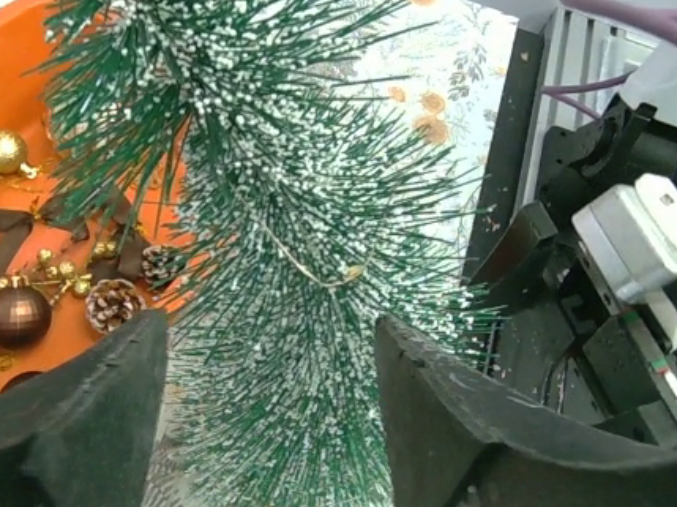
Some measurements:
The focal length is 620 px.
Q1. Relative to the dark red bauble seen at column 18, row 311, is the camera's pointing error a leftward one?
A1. No.

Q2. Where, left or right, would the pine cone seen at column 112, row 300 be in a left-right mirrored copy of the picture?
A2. Right.

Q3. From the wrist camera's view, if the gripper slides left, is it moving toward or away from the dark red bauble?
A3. Toward.

